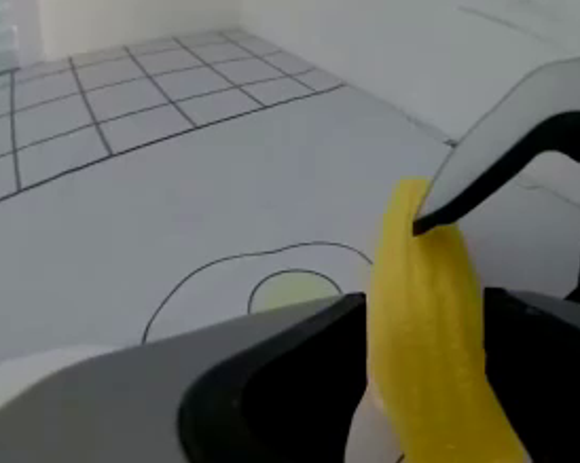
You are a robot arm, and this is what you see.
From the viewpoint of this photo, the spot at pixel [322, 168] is two hundred thirty-six millimetres away.
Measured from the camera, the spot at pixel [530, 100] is eighty-three millimetres away.
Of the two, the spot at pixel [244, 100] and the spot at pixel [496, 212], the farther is the spot at pixel [244, 100].
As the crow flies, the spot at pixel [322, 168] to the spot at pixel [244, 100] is one hundred seventeen millimetres.
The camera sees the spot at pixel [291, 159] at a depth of two hundred forty millimetres.
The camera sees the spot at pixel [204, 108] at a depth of two hundred eighty-one millimetres.
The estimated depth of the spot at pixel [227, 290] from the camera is one hundred seventy millimetres.
